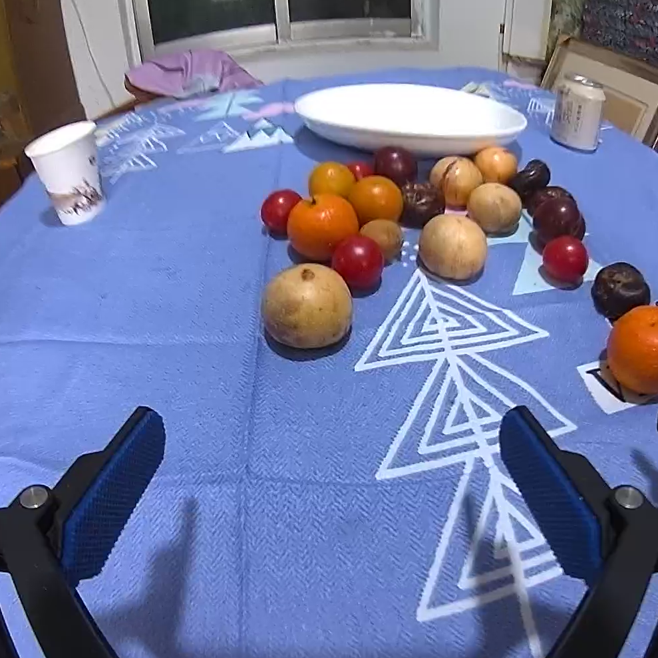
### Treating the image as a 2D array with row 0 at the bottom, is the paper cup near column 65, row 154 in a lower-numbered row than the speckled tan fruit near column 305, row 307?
no

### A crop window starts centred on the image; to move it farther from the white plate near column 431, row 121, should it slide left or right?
left

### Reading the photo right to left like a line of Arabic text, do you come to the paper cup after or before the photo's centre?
after

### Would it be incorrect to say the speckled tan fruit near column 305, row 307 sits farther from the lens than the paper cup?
yes

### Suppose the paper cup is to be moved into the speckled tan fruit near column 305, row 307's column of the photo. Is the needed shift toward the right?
yes

